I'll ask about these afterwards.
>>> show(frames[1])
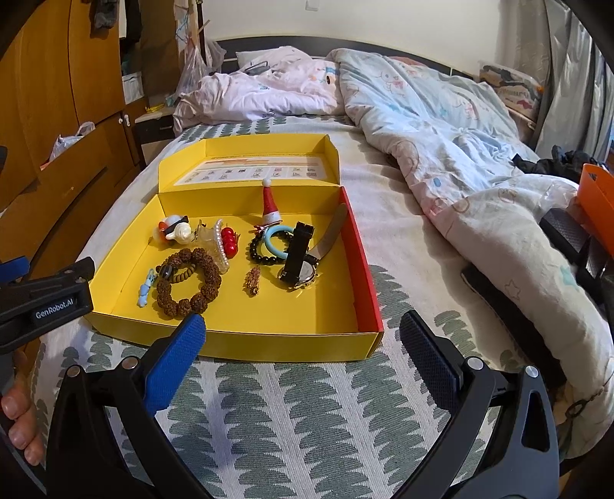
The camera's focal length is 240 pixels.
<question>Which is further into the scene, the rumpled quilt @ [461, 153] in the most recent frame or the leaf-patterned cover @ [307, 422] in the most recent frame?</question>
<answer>rumpled quilt</answer>
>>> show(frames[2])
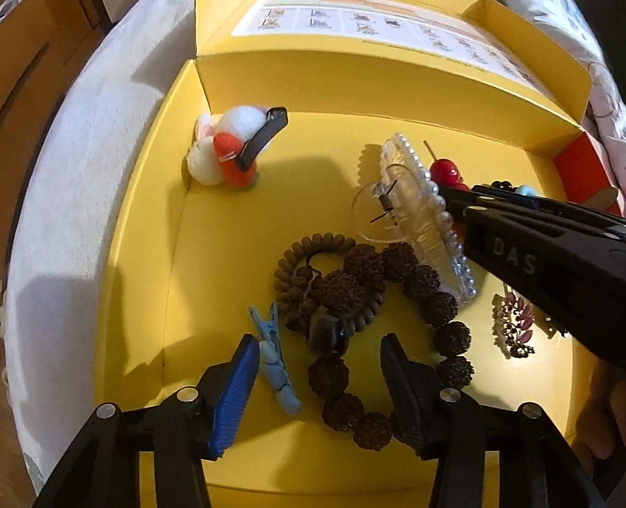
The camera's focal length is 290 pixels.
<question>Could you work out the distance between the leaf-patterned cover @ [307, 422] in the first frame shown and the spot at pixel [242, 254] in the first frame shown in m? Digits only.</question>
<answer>0.222</answer>
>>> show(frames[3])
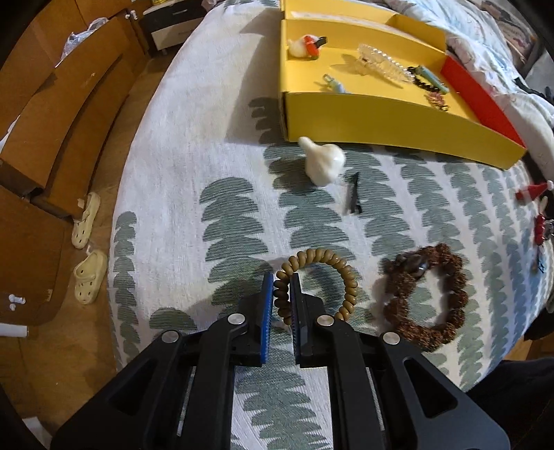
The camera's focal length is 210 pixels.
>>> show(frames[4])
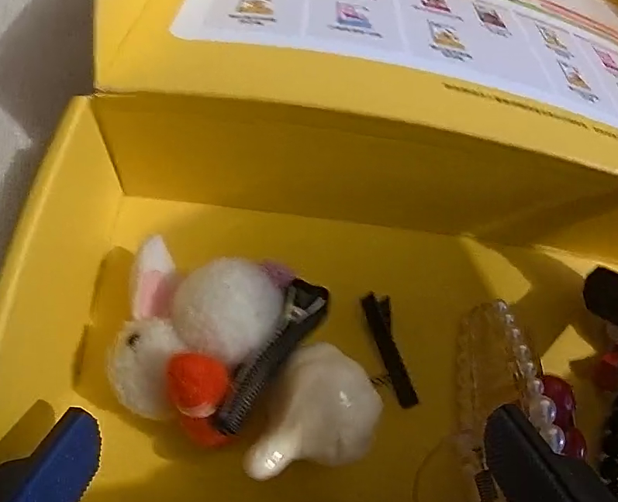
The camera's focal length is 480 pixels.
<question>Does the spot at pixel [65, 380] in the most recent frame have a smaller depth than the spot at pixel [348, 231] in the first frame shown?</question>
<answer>yes</answer>
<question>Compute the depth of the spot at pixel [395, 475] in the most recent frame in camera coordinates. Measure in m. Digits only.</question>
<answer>0.139</answer>
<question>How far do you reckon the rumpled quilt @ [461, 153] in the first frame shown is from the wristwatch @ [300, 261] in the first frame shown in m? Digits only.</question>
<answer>0.471</answer>
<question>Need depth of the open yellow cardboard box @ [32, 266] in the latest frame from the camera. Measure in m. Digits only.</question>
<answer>0.108</answer>
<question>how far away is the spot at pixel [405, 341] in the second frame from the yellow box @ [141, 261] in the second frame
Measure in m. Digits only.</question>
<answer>0.139</answer>
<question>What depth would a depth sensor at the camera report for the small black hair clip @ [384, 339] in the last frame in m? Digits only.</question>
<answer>0.155</answer>
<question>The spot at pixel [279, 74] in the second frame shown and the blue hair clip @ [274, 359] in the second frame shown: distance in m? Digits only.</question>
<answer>0.174</answer>
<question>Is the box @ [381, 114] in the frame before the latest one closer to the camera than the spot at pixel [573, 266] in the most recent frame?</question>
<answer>yes</answer>
